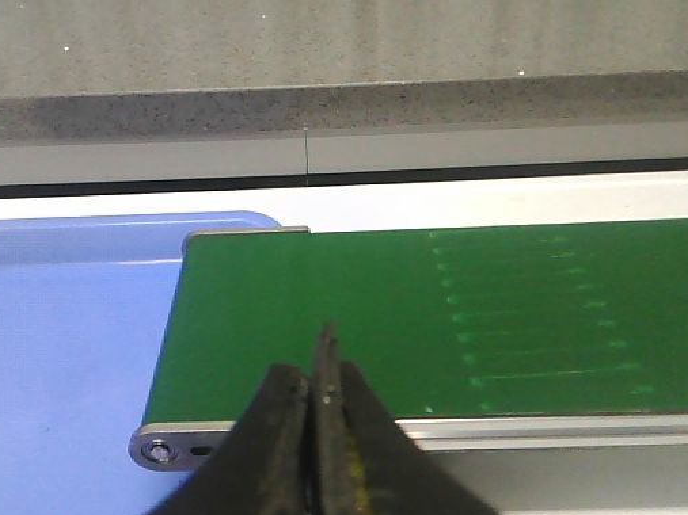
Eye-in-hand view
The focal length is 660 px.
- Is the spot at (548, 145) further away from the camera than the spot at (649, 381)? Yes or no?
= yes
- Hey, which is nearer the camera, the spot at (69, 514) or the spot at (576, 220)?
= spot at (69, 514)
- Going by depth from the camera, is the spot at (295, 228) the nearer one relative to the spot at (103, 491)? Yes or no?
= no
- Depth estimate for the spot at (596, 484), please. Give it in millimeters.
= 355
